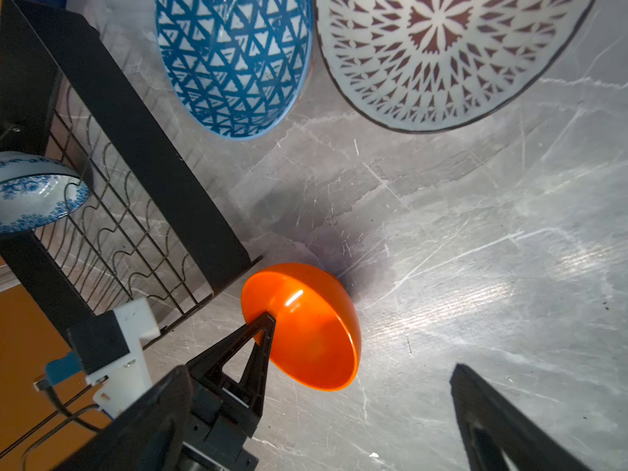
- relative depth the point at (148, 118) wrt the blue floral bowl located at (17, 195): -4.1 inches.
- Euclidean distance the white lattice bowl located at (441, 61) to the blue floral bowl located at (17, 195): 19.9 inches.
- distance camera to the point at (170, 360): 18.5 inches.
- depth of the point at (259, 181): 10.1 inches.
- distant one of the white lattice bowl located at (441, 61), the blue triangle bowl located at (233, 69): The blue triangle bowl.
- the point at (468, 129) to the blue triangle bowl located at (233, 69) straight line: 7.1 inches.
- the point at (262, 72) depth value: 8.0 inches.
